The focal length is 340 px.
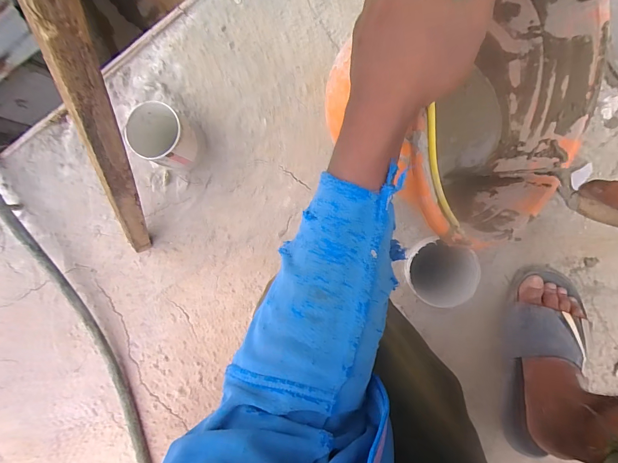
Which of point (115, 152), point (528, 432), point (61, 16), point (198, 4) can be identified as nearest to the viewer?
point (61, 16)

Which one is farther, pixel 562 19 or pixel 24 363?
pixel 24 363

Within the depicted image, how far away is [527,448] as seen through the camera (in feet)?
1.687

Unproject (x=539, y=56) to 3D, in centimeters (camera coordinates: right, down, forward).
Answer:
(28.4, -21.7, 42.2)

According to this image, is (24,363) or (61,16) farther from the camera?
(24,363)

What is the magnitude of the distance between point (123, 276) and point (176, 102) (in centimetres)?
34.2

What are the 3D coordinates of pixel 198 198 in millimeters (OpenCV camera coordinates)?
(-201, -61, 619)

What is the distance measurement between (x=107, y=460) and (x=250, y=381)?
0.641 m

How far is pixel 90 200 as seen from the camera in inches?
25.90

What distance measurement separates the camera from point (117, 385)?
0.646 meters

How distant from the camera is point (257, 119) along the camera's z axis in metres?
0.605

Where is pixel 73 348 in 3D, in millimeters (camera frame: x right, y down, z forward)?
(-465, 232, 675)

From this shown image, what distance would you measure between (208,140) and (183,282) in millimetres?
268

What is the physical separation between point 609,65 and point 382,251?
0.556 meters

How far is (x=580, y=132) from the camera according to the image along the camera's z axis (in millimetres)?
422

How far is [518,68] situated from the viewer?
0.446 meters

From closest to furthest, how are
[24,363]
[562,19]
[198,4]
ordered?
[562,19] → [198,4] → [24,363]

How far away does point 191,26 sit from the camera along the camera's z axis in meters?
0.608

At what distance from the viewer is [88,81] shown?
0.759 feet

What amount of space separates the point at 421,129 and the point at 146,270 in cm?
56.9

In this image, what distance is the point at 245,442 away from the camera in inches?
8.51

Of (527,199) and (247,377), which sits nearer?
(247,377)

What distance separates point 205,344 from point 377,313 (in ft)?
1.578
